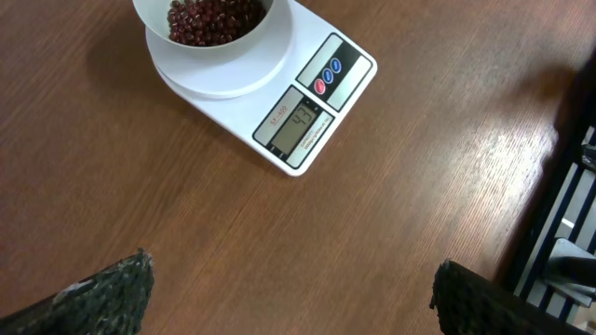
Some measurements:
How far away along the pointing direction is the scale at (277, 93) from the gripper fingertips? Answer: 23.0 centimeters
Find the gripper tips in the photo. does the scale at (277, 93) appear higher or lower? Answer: Higher
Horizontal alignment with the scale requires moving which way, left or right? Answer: Left
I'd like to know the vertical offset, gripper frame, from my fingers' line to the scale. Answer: Up by 0.7 centimeters
